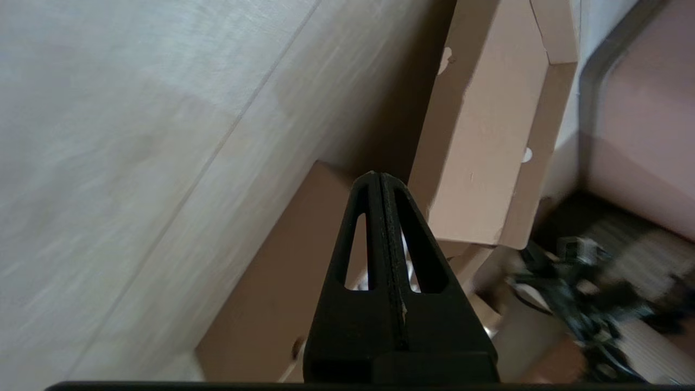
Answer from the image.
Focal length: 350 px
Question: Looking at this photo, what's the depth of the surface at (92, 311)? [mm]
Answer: 316

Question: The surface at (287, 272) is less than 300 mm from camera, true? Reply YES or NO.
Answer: NO

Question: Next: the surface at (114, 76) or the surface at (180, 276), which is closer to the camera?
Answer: surface at (114, 76)

